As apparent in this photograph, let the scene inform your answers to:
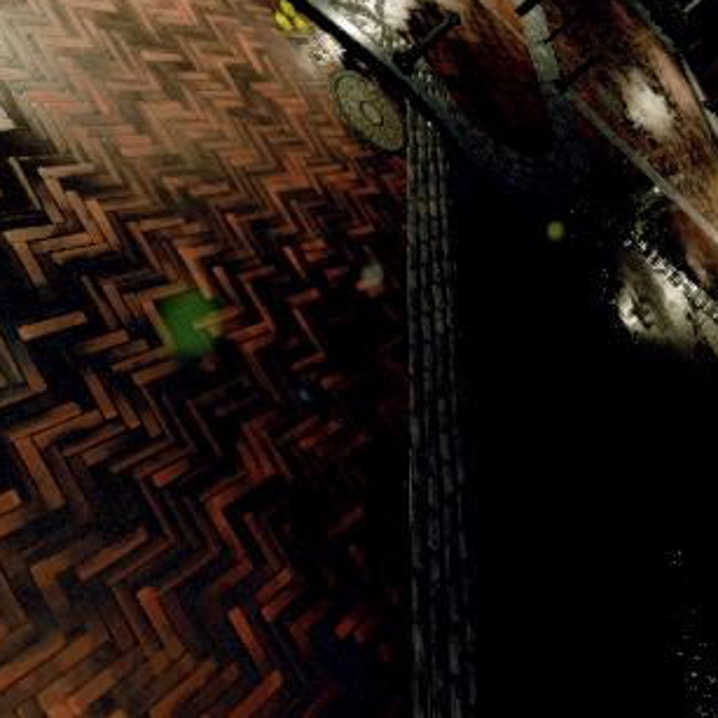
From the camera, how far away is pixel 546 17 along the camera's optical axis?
45.5ft

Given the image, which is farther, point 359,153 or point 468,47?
point 468,47

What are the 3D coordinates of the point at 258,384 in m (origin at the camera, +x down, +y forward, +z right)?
(0.11, 4.80, -0.57)

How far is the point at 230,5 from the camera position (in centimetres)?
643

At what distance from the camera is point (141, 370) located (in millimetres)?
4303

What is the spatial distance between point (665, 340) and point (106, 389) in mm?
8043

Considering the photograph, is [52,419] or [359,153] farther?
[359,153]

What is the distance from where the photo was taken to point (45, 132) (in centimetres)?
456

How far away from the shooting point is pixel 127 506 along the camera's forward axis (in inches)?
155

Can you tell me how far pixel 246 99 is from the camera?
19.7ft

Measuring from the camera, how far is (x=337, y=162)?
6463 mm

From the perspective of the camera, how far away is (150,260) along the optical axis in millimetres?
4661

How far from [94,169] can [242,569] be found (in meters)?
2.47

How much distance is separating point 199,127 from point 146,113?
0.42 metres

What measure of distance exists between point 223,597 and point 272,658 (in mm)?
393

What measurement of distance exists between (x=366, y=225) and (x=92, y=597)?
3.61 metres

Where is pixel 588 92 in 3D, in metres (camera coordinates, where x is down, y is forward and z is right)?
(-5.19, 13.38, 4.42)

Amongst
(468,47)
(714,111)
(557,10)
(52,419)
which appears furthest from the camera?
(714,111)

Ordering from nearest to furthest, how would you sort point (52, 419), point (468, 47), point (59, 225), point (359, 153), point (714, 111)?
point (52, 419) < point (59, 225) < point (359, 153) < point (468, 47) < point (714, 111)

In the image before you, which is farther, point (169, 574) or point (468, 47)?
point (468, 47)

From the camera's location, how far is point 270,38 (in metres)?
6.62

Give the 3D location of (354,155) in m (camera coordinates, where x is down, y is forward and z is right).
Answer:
(-1.89, 6.69, -0.02)

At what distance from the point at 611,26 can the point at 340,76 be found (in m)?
14.5
